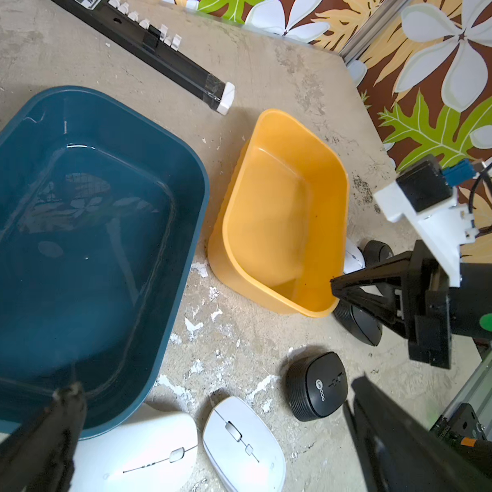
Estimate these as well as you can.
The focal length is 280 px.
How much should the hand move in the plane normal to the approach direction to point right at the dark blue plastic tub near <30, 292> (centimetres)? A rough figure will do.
16 left, 5 down
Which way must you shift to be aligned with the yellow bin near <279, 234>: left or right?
right
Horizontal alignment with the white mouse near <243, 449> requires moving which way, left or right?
right
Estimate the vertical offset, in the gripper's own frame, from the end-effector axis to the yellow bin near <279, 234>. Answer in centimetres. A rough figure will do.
8 down
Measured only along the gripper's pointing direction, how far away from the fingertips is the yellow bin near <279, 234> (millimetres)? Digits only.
286
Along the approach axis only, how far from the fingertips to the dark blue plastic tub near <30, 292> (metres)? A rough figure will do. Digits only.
0.13
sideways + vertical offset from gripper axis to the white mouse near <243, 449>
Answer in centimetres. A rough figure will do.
2 right, 18 down
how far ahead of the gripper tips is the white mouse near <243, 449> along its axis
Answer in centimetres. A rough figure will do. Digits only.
8
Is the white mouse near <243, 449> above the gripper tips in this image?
no
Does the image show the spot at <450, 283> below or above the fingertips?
above
